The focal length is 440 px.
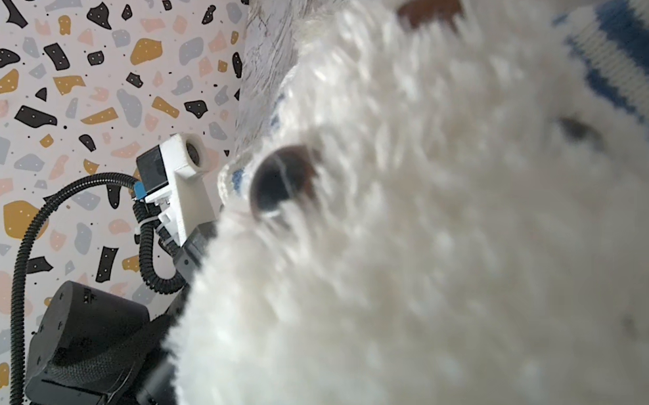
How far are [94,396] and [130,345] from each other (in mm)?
35

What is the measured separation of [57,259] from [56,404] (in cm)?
43.9

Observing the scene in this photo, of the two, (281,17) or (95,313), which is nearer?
(95,313)

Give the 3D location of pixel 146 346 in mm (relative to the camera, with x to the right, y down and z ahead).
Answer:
(-119, 88, 291)

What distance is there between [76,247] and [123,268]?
0.263 ft

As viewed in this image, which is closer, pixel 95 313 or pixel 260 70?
pixel 95 313

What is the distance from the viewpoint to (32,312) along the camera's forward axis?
620mm

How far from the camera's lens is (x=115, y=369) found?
0.902 ft

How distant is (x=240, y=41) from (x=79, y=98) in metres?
0.315

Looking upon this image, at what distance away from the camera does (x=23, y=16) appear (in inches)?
23.66

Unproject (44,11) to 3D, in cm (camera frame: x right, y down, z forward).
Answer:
(-44.7, -28.5, 61.7)

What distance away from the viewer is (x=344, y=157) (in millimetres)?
77

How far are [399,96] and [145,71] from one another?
734 millimetres

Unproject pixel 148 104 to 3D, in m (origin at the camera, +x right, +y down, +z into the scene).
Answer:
(-0.303, -0.158, 0.713)

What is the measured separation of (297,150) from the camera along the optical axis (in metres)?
0.079

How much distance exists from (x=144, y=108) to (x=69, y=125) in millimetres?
123

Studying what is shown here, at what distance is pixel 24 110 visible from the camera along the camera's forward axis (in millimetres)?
608

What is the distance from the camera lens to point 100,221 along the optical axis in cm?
67.3

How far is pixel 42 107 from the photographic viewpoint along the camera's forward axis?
62.1 centimetres

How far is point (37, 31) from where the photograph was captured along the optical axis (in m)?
0.613
